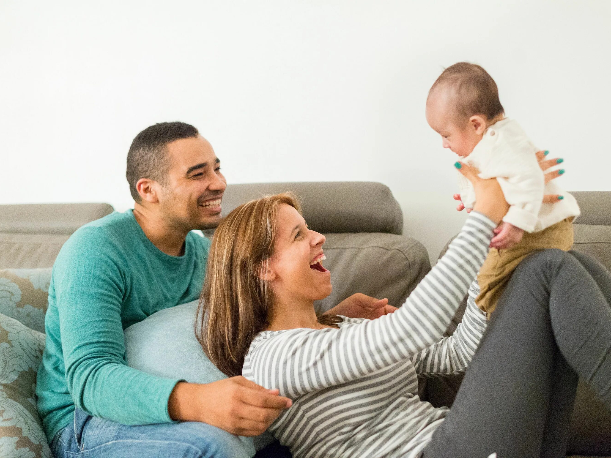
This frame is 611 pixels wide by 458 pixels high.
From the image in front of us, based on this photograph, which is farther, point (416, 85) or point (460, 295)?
point (416, 85)

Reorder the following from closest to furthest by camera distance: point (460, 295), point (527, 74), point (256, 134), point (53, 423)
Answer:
1. point (460, 295)
2. point (53, 423)
3. point (527, 74)
4. point (256, 134)

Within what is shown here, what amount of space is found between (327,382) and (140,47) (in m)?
1.69

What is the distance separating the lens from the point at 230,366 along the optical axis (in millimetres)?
1205

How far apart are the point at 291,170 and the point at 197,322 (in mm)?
878

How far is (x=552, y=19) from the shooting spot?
5.49 feet

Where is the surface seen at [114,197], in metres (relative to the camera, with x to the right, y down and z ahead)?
(-0.80, -0.13, 2.26)

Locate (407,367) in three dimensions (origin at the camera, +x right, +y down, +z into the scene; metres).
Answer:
(0.23, 0.31, 1.20)

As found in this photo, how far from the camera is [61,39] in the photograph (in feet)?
7.44

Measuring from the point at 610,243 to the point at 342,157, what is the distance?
2.98 ft

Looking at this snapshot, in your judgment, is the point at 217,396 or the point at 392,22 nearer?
the point at 217,396

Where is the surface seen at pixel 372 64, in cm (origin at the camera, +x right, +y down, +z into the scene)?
(24, -58, 187)

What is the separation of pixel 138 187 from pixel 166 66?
2.57ft

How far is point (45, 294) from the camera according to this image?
1.61m

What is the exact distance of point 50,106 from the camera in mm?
2307

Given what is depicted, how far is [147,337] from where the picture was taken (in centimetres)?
123

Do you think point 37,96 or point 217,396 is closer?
point 217,396

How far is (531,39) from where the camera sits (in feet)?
5.56

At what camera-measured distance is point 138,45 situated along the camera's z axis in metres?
2.16

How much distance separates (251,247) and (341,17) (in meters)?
1.08

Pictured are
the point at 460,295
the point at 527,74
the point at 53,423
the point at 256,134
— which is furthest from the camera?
the point at 256,134

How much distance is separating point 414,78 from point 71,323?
1.31 metres

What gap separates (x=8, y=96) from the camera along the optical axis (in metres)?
2.37
